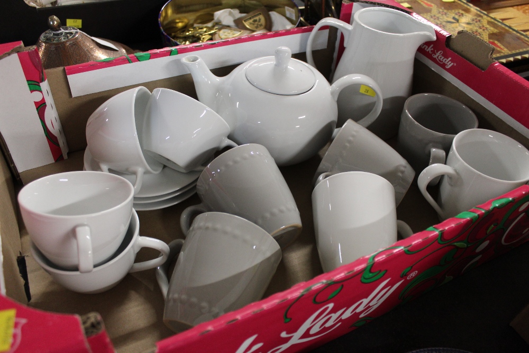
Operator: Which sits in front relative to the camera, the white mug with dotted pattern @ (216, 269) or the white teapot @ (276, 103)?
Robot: The white mug with dotted pattern
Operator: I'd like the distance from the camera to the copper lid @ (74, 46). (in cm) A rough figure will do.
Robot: 82 centimeters
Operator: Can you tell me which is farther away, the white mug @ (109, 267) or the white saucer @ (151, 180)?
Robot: The white saucer
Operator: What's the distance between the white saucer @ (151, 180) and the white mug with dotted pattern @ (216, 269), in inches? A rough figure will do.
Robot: 7 inches
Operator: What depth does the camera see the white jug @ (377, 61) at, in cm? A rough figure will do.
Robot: 66 centimeters
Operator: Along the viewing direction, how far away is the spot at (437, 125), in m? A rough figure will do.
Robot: 0.70 meters
